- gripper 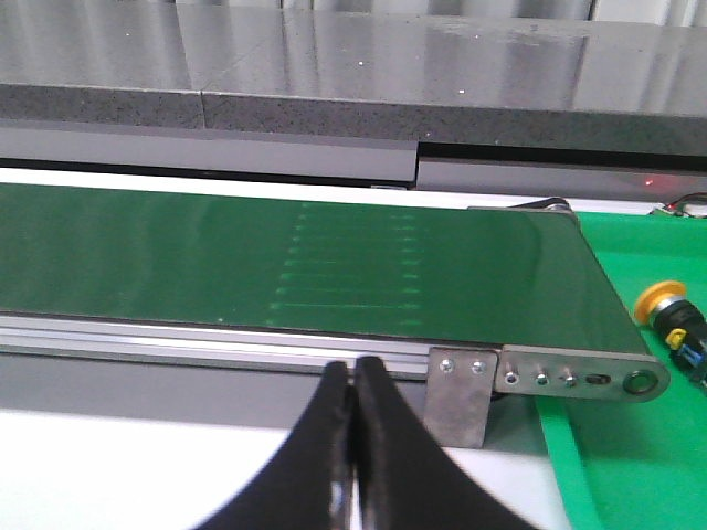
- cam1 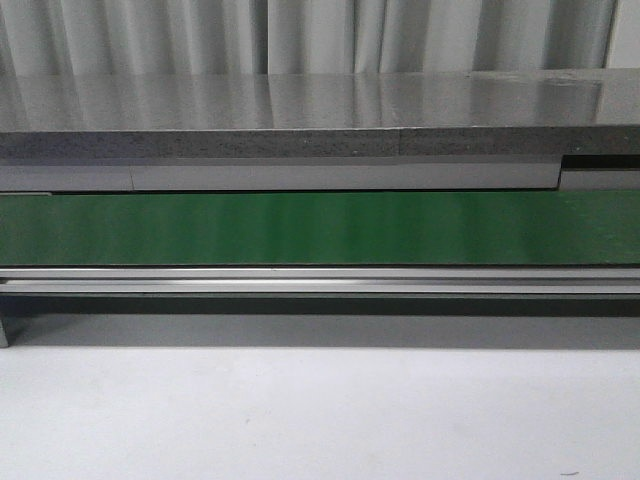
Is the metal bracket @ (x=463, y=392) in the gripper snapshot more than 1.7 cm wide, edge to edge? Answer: Yep.
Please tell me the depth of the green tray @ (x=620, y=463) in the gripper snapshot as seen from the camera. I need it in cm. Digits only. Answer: 29.0
